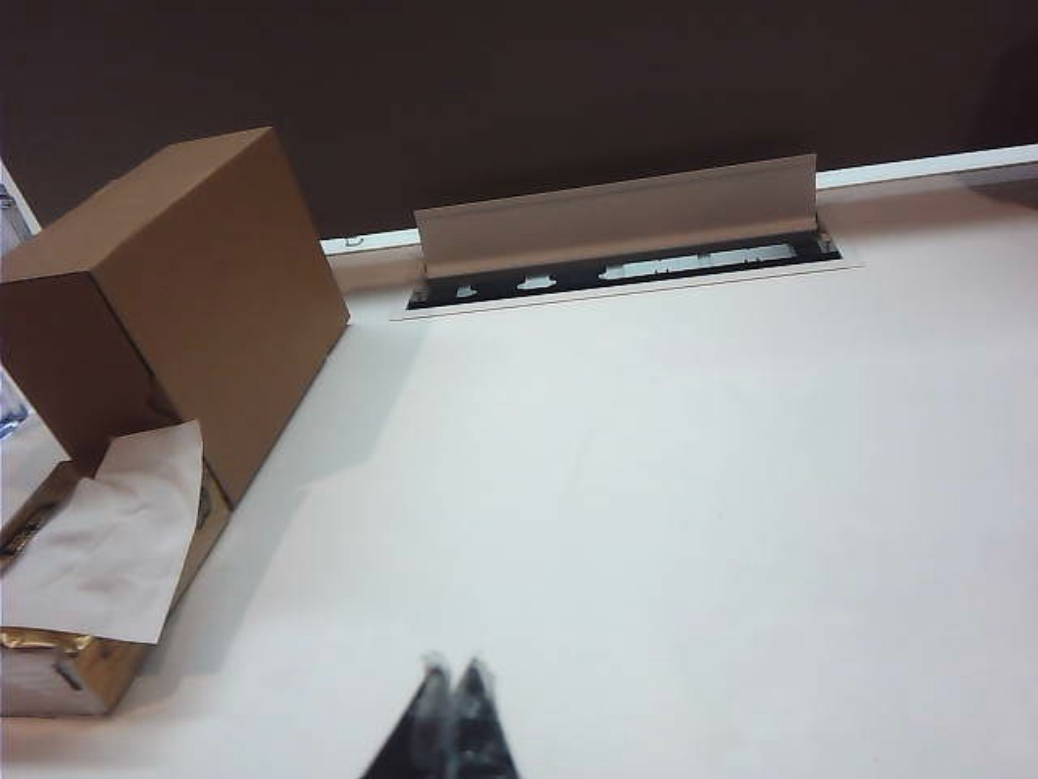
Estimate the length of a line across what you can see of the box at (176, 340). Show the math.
Real size ≈ 24.3 cm
Edge pixels: (51, 428), (319, 242)
Size in pixels = √((319 - 51)² + (428 - 242)²) = 326 px
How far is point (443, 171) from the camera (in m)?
0.726
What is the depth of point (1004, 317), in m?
0.505
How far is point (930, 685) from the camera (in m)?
0.307
